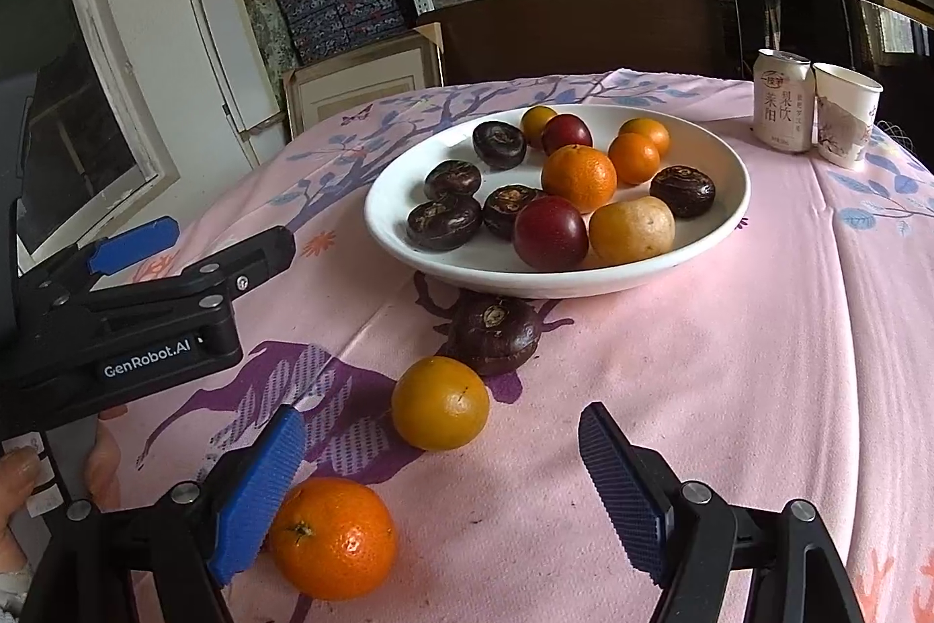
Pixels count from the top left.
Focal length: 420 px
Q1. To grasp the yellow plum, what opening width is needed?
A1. 1.4 inches

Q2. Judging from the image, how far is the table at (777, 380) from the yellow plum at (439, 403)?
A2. 5.7 inches

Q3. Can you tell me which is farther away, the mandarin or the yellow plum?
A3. the yellow plum

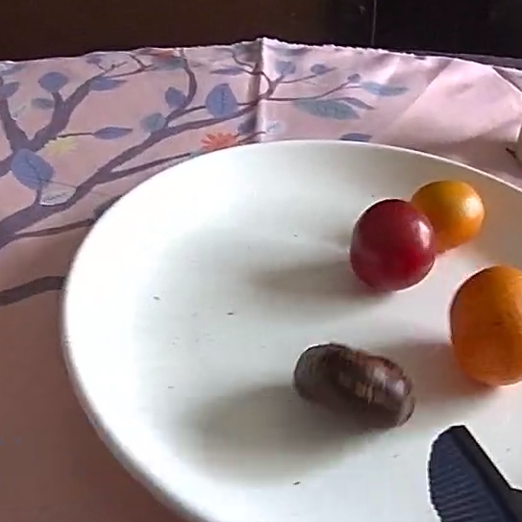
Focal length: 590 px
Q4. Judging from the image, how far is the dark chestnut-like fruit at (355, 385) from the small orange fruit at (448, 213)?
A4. 5.0 inches

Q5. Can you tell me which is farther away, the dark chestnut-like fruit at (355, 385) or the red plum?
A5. the red plum

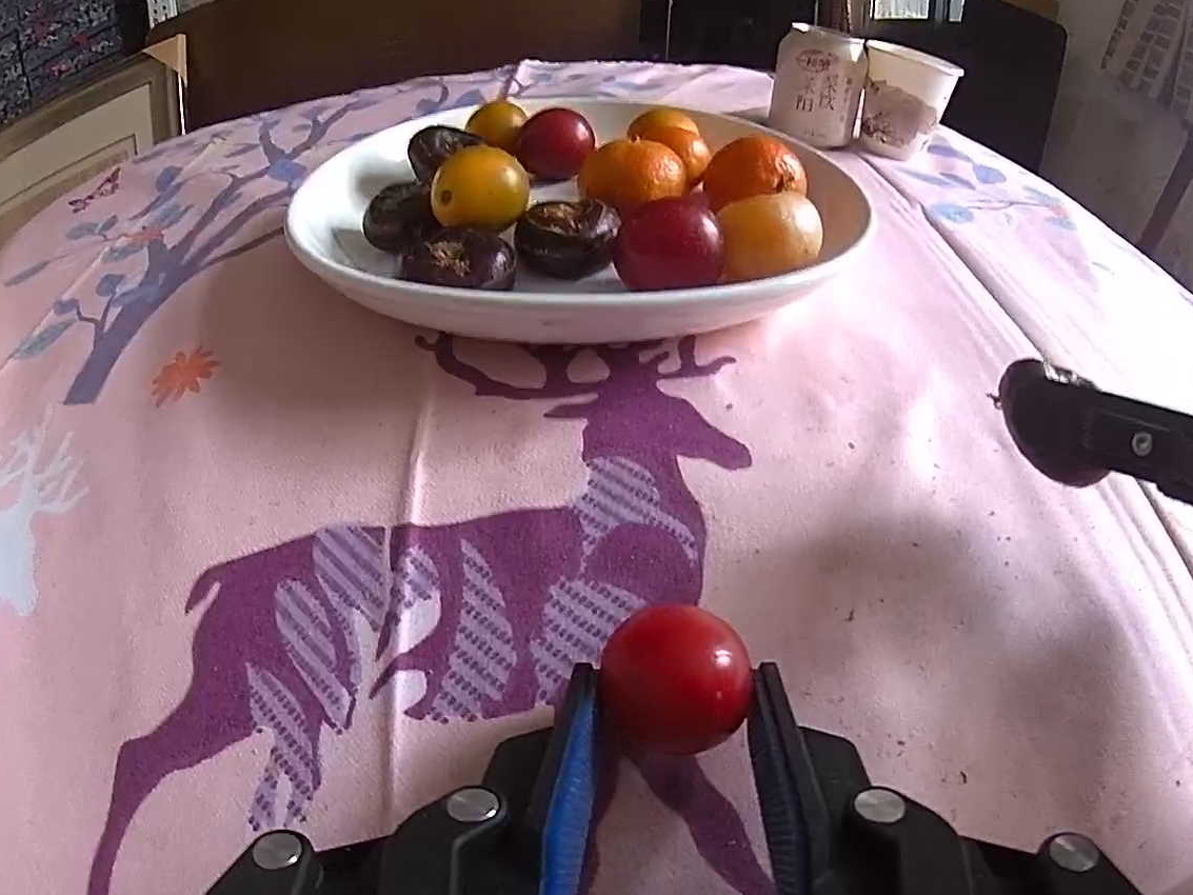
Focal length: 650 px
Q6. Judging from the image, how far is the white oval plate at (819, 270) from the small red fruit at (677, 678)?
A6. 5.8 inches

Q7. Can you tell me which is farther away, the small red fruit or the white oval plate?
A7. the white oval plate

